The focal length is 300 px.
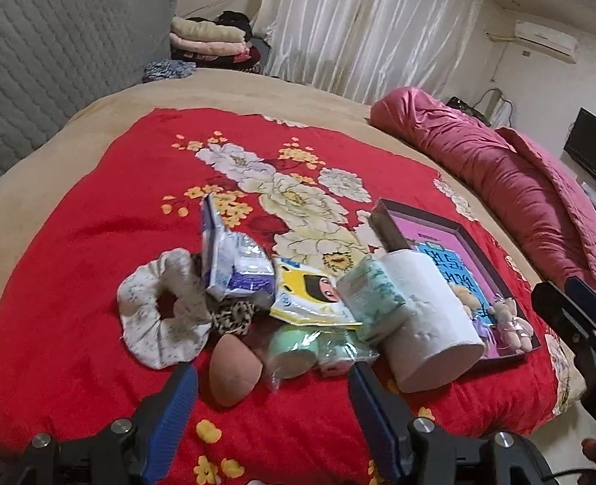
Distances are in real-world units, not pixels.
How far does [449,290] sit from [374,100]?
3064 millimetres

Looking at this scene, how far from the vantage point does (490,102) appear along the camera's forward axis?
2.773m

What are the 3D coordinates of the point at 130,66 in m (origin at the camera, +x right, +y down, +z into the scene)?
(-0.645, -0.758, 0.901)

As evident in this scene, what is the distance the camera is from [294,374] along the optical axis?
21.6 cm

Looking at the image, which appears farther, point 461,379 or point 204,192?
point 204,192

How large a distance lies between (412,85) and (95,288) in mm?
3390

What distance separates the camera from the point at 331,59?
2456 millimetres

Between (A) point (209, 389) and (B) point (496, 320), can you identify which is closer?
(A) point (209, 389)

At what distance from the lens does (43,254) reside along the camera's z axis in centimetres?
21.8

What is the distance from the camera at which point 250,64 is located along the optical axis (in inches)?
67.87

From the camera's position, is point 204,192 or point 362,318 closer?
point 362,318

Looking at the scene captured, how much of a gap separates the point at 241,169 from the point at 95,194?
246 millimetres

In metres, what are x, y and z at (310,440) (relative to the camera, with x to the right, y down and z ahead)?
(0.012, 0.147, 0.184)

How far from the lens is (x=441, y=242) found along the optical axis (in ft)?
1.637

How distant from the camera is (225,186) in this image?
16.77 inches

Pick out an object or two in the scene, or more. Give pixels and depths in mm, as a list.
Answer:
- yellow packet (311,298): 251 mm
- red flowered blanket (63,301): 193 mm
- white scrunchie (156,310): 209 mm
- beige makeup sponge (232,370): 184 mm
- white paper roll (430,324): 221 mm
- tissue pack (230,267): 220 mm

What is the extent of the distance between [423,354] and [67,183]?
1.635 feet

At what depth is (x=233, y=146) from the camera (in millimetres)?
557
